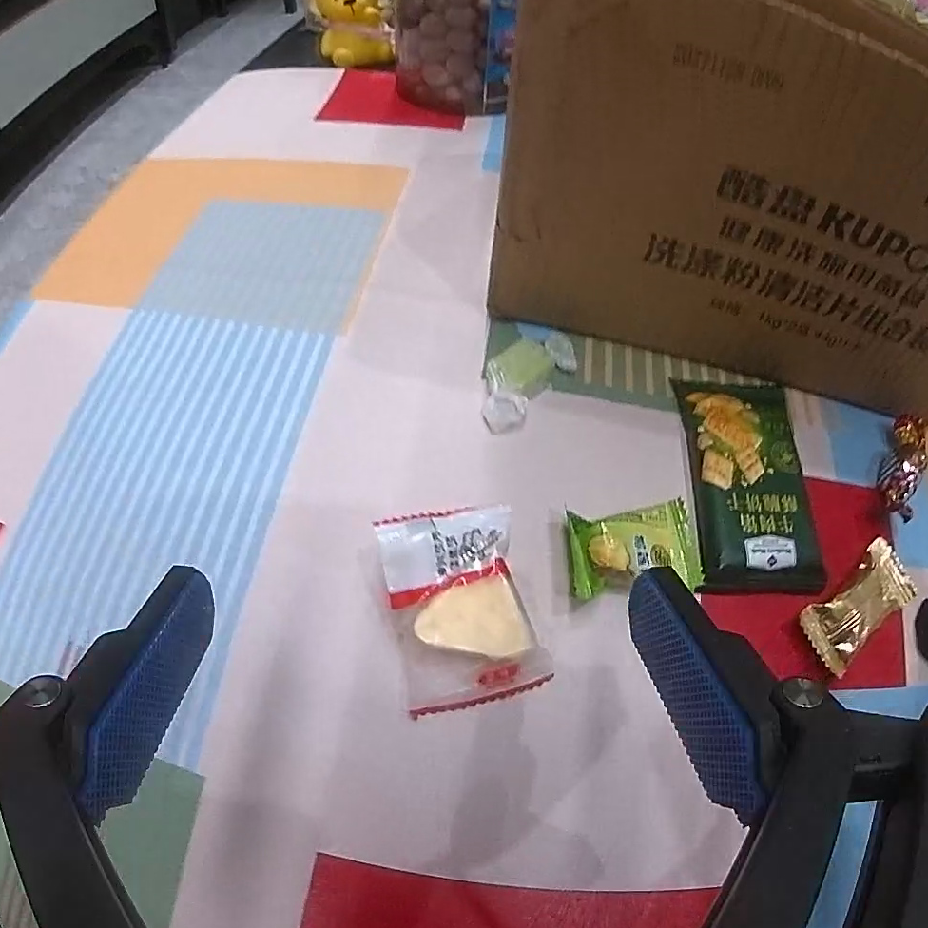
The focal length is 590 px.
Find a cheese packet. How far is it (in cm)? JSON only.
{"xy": [462, 624], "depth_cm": 16.0}
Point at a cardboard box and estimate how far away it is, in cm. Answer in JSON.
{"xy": [752, 169], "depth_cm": 14.5}
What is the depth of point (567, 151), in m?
0.162
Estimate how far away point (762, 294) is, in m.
0.184
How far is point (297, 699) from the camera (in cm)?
15.5
